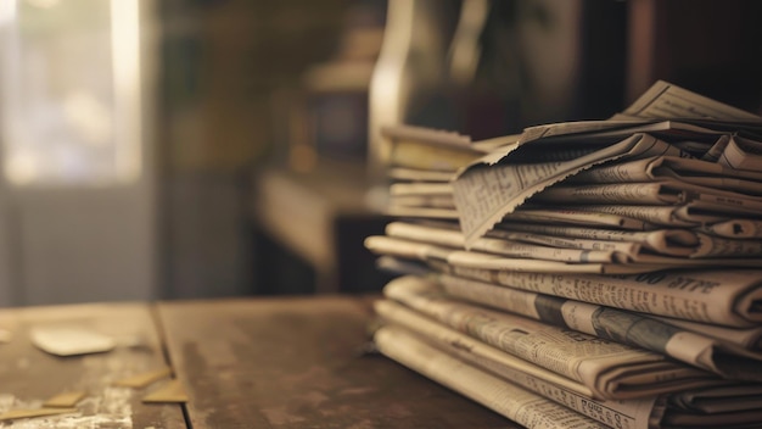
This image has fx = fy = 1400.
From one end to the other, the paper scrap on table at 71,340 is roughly 0.09 meters.
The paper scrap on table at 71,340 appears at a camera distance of 1.46 meters.
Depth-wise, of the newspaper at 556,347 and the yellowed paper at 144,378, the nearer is the newspaper.
